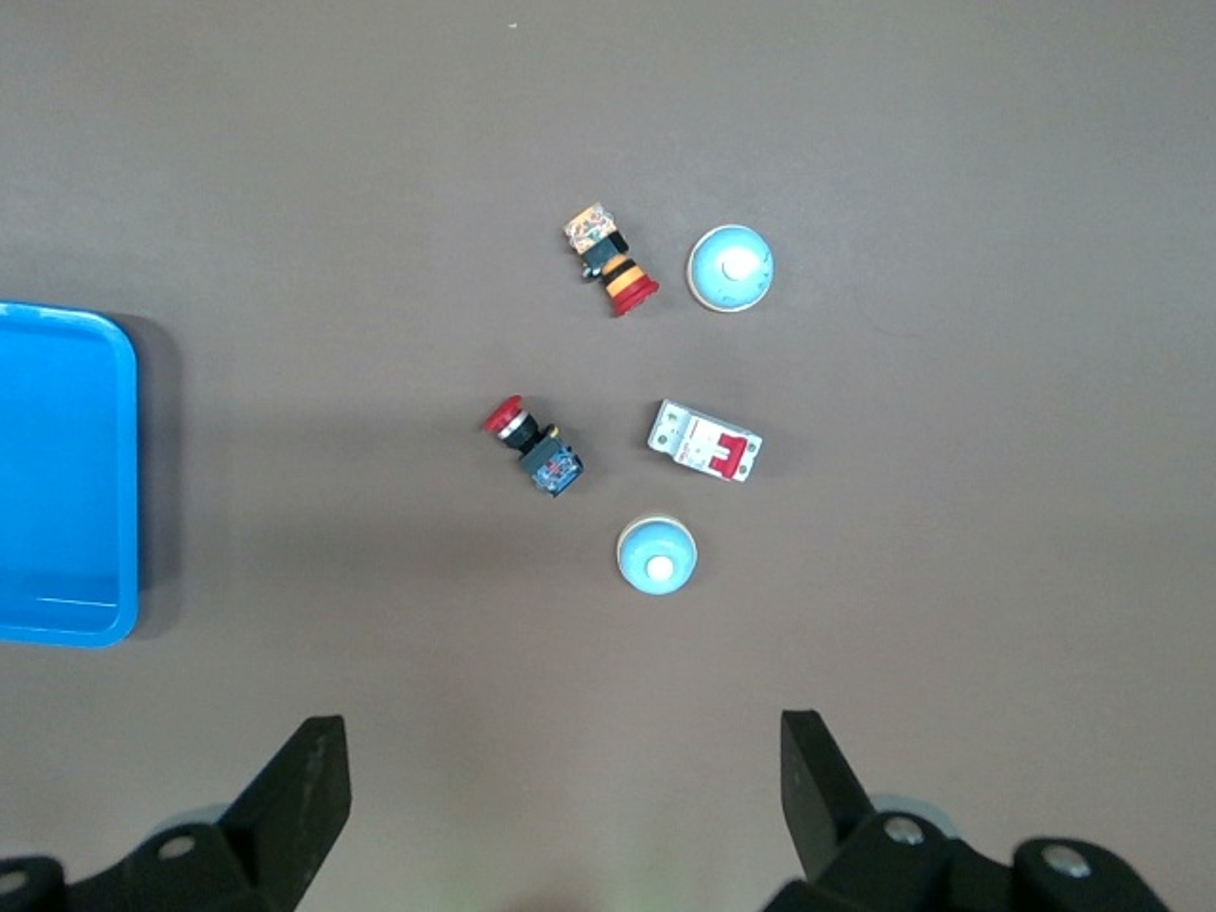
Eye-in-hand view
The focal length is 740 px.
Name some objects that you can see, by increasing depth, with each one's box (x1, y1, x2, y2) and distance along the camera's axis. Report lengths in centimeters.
small toy figure: [648, 399, 762, 481]; 52.2 cm
light blue round object: [688, 224, 773, 314]; 52.3 cm
small toy figure: [564, 203, 659, 317]; 53.0 cm
small toy figure: [484, 395, 583, 498]; 56.0 cm
light blue round object: [618, 515, 697, 595]; 56.7 cm
blue plastic tray: [0, 302, 139, 648]; 58.6 cm

